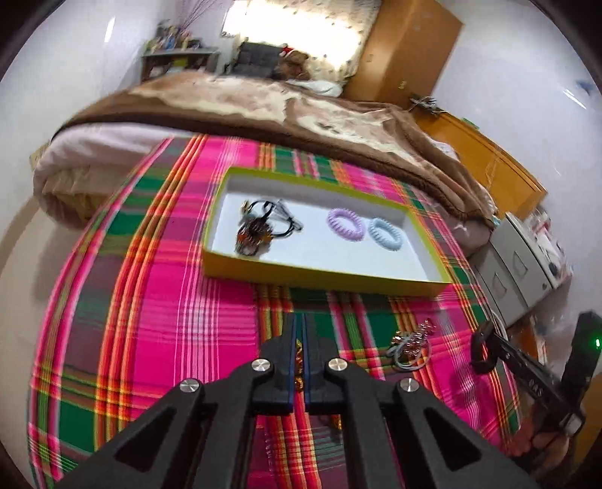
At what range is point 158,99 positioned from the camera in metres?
0.513

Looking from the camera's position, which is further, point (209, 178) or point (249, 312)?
point (209, 178)

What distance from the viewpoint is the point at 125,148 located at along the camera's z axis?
371mm

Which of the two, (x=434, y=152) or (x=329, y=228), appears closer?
(x=329, y=228)

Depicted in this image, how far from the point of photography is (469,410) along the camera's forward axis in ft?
0.534

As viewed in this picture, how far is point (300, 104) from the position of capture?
3.408ft

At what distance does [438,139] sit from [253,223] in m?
1.878

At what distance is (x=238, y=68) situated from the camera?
5.525 ft

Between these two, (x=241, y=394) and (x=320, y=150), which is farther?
(x=320, y=150)

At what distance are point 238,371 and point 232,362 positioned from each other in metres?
0.091

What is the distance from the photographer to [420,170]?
2.087 ft

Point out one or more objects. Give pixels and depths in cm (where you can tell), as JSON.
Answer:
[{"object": "red-and-gold bracelet", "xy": [298, 361]}, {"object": "yellow-green box", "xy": [327, 279], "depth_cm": 20.2}, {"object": "blue coil tie", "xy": [385, 233]}, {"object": "purple coil tie", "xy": [344, 224]}, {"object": "black-cord bead bracelet", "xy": [256, 229]}]

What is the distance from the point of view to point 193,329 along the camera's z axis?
15.8cm

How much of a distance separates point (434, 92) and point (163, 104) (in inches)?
87.89

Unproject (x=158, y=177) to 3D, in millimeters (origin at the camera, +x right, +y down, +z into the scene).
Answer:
(-187, -110, 256)

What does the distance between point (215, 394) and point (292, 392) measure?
0.026 metres

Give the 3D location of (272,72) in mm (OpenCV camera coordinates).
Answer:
(-246, -1871, 1759)

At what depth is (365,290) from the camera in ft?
0.742
